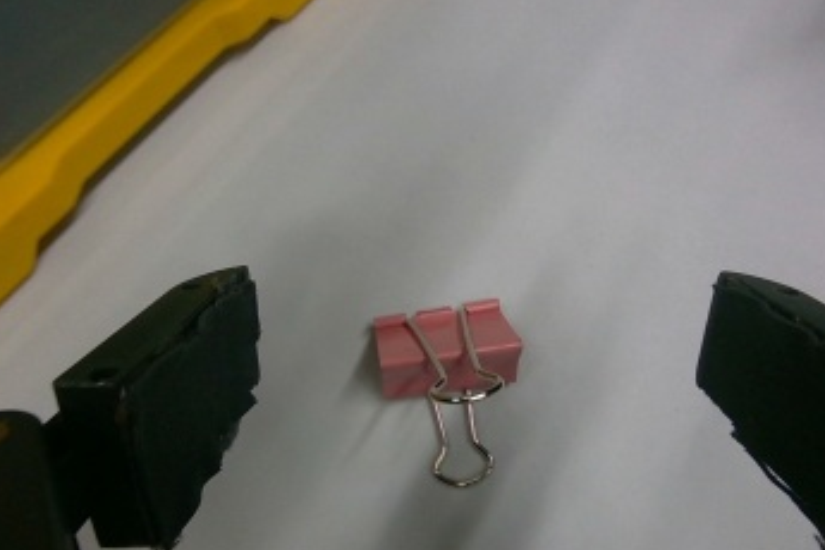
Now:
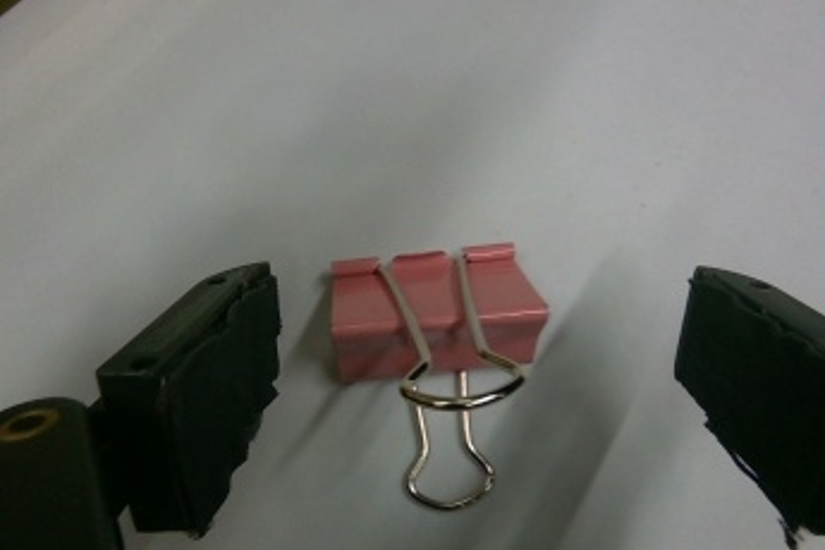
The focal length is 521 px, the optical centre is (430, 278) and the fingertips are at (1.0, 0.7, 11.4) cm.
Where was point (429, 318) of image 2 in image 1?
[443, 353]
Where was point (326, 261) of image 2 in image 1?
[369, 318]
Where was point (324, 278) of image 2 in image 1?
[368, 329]
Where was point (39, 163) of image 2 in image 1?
[163, 258]
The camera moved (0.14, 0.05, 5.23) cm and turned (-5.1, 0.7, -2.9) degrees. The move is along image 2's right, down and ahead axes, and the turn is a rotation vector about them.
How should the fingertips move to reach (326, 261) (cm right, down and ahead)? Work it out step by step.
In image 1: (369, 318)
Lens distortion: small
With the camera's turn undone = (369, 318) rotated by (5.1, -0.7, 2.9) degrees = (362, 268)
Disparity in x = 362 - 326 = 36 px
Pixels from centre = 362 - 430 = -68 px
Depth = (focal length × move right - pixels from centre × move ahead) / disparity = (521 × 0.14 - (-68) × 5.23) / 36 = (72.94 - (-355.64)) / 36 = 428.58 / 36 = 11.9 cm
Right of the camera = (x - centre x) × depth / focal length = (326 - 430) × 11.9 / 521 = -2.4 cm
Down from the camera = (y - centre y) × depth / focal length = (261 - 278) × 11.9 / 521 = -0.4 cm
From the fingertips = (right, down, depth) - fingertips = (-2.4, -0.4, 11.9) - (1.0, 0.7, 11.4) = (-3.4, -1.1, 0.5) cm
Is that point where the fingertips would close? maybe
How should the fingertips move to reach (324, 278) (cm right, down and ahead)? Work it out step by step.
In image 1: (368, 329)
Lens distortion: small
With the camera's turn undone = (368, 329) rotated by (5.1, -0.7, 2.9) degrees = (361, 279)
Disparity in x = 361 - 324 = 37 px
Pixels from centre = 361 - 430 = -69 px
Depth = (focal length × move right - pixels from centre × move ahead) / disparity = (521 × 0.14 - (-69) × 5.23) / 37 = (72.94 - (-360.87)) / 37 = 433.81 / 37 = 11.7 cm
Right of the camera = (x - centre x) × depth / focal length = (324 - 430) × 11.7 / 521 = -2.4 cm
Down from the camera = (y - centre y) × depth / focal length = (278 - 278) × 11.7 / 521 = 0.0 cm
From the fingertips = (right, down, depth) - fingertips = (-2.4, 0.0, 11.7) - (1.0, 0.7, 11.4) = (-3.4, -0.7, 0.3) cm
Is that point where the fingertips would close? maybe
